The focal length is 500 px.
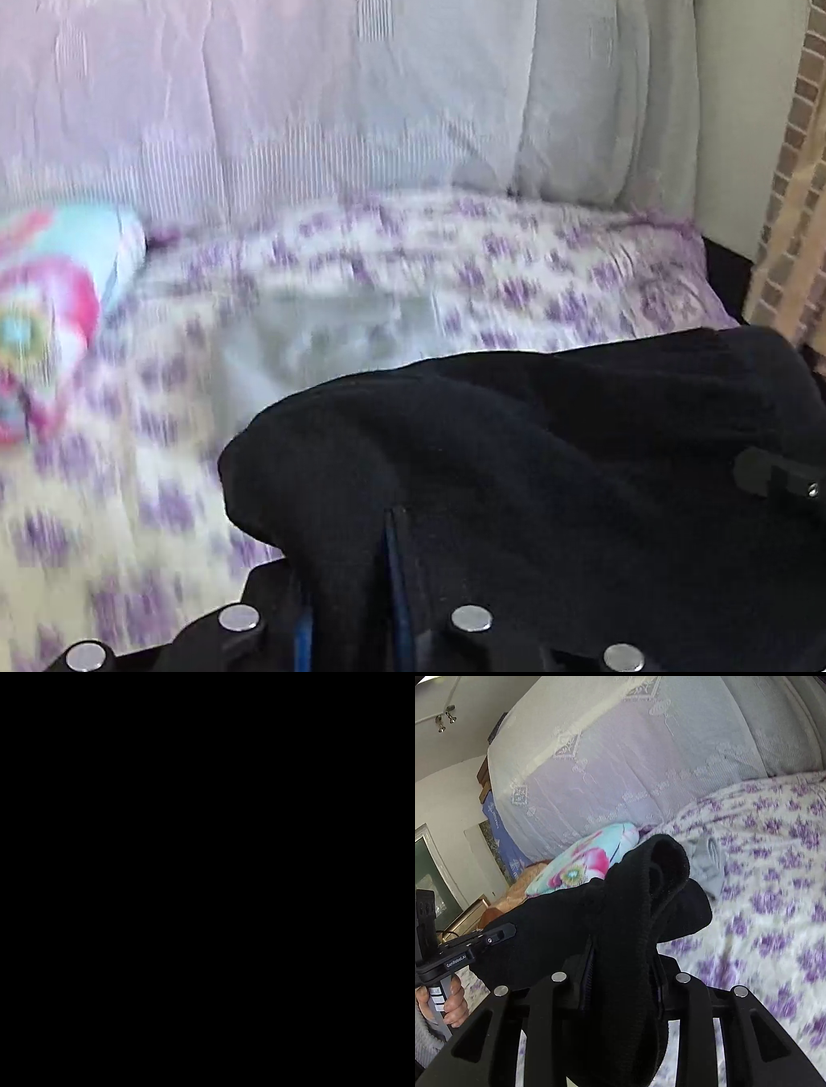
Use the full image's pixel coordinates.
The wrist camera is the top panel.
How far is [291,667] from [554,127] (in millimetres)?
821

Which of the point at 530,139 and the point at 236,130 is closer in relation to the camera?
the point at 236,130

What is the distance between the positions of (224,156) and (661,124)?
80.6 centimetres

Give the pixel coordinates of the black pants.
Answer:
(558, 484)

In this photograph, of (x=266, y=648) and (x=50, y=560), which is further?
(x=50, y=560)

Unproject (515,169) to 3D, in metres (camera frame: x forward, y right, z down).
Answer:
(0.766, 0.171, -0.272)

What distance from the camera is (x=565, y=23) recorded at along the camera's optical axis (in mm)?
675

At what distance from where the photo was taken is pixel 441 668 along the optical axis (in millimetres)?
68

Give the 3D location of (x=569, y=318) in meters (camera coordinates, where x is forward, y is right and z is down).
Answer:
(0.682, 0.223, -0.028)

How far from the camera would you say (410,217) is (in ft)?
2.327

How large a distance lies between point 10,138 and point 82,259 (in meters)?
0.304

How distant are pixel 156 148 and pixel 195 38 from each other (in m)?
0.175

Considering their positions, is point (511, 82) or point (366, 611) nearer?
point (366, 611)

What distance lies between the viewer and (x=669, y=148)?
2.813 ft

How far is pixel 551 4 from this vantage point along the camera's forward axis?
0.657m

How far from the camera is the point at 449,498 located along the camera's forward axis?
5.32 inches

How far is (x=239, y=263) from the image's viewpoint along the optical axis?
0.630m

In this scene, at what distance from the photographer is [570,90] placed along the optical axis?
2.362 ft

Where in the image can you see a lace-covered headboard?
[198, 74]
